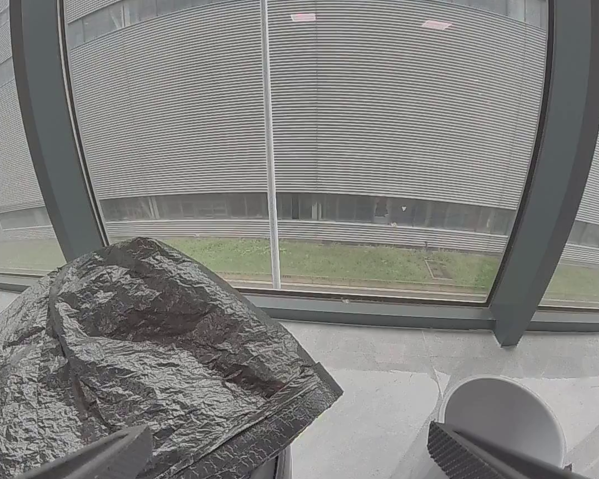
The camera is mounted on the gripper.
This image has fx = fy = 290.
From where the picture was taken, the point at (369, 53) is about 25.5 inches away.
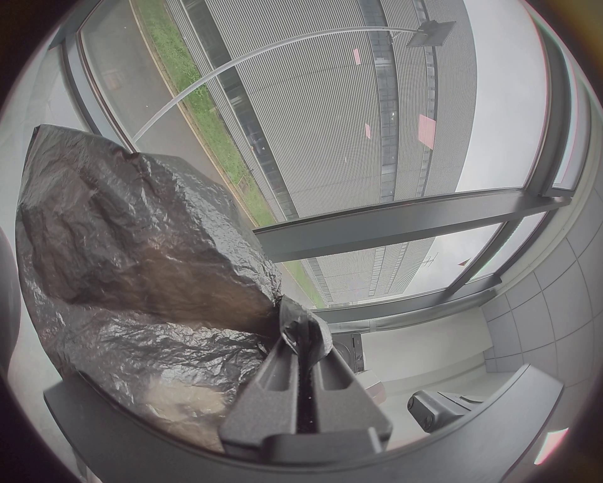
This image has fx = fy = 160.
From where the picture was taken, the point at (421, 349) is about 60.6 inches away.
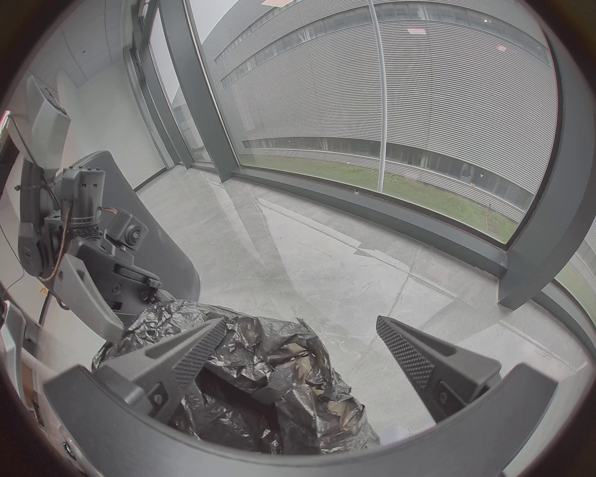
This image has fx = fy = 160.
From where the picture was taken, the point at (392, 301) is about 11.9 inches away.
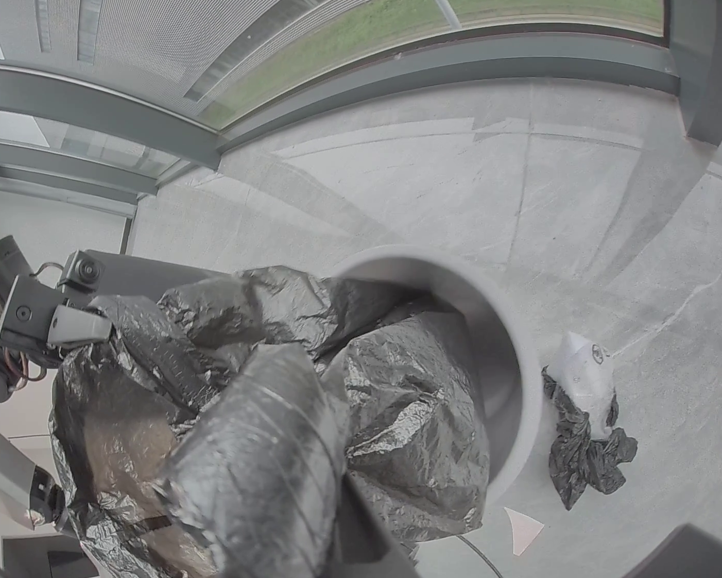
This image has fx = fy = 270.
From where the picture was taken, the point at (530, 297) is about 13.5 inches away.
